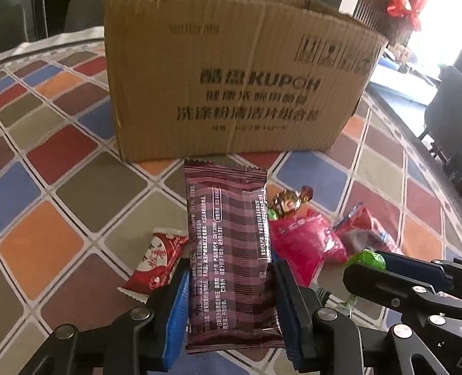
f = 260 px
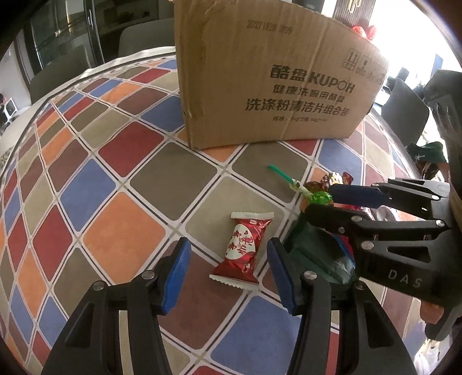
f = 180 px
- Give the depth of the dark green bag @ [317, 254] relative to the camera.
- 126 mm
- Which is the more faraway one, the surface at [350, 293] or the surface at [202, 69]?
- The surface at [202, 69]
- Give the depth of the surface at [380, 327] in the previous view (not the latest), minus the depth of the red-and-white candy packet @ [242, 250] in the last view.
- 44 mm
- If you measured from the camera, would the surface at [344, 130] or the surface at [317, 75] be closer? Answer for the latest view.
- The surface at [317, 75]
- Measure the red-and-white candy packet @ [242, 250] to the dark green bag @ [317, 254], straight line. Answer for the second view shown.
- 65 mm
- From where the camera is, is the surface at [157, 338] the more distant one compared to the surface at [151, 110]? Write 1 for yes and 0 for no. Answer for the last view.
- 0
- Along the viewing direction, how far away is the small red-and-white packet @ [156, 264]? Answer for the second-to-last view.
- 154 mm
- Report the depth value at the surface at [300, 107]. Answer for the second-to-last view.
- 221 mm
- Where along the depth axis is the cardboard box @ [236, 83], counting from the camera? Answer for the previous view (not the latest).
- 187 mm
